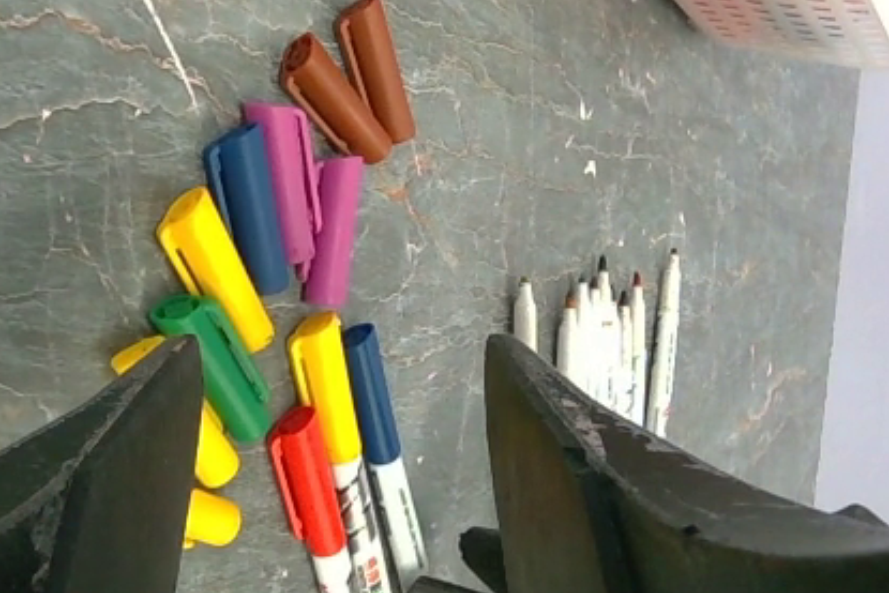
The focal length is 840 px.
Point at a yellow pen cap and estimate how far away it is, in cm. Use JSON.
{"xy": [196, 238], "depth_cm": 18.7}
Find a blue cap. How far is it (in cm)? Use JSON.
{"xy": [363, 339], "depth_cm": 23.2}
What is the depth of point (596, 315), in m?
0.345
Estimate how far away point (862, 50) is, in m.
0.371
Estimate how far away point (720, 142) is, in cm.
47.8
